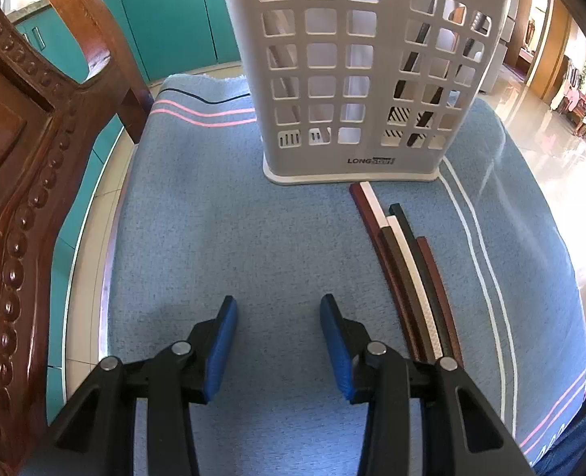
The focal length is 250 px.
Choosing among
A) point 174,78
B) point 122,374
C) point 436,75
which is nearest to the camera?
point 122,374

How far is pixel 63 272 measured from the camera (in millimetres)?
549

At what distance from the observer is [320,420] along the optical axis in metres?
0.098

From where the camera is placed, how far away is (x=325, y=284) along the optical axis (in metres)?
0.133

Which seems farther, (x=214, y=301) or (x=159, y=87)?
(x=159, y=87)

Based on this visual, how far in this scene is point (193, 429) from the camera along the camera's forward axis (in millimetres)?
92

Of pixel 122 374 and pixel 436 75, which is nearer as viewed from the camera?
pixel 122 374

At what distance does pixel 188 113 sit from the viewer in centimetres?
19.1

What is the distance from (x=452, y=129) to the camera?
126 mm

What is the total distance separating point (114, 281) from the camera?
0.120 meters

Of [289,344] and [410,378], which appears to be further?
[289,344]

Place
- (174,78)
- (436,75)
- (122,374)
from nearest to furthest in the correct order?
(122,374), (436,75), (174,78)

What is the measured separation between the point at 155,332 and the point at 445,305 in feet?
0.546

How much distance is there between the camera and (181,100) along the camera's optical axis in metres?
0.193

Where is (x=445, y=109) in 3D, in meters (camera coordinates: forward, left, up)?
(0.111, -0.090, 0.075)

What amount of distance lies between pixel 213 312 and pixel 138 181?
111 mm

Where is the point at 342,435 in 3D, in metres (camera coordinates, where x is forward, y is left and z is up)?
(0.094, -0.027, -0.098)

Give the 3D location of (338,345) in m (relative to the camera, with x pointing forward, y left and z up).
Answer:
(0.088, -0.018, -0.041)

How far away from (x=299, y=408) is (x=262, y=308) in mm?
56

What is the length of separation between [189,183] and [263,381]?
0.442 feet

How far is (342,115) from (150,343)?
162 mm

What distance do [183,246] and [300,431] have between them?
0.123 metres

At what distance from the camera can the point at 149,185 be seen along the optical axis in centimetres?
15.3
